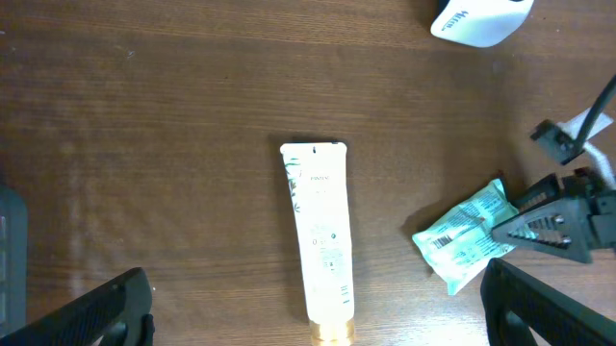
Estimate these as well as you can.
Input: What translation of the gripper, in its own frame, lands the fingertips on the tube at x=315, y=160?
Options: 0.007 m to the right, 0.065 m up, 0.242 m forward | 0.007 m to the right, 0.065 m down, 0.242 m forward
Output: 0.007 m to the right, 0.065 m down, 0.242 m forward
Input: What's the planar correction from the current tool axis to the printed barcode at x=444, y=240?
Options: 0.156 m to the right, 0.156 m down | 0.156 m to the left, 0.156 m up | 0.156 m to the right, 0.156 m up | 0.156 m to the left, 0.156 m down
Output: 0.156 m to the right, 0.156 m down
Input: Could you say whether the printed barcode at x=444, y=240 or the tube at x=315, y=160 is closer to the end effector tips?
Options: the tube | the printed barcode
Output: the tube
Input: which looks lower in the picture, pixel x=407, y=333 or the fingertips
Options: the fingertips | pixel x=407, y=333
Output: pixel x=407, y=333
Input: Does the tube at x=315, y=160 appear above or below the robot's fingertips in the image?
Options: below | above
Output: above
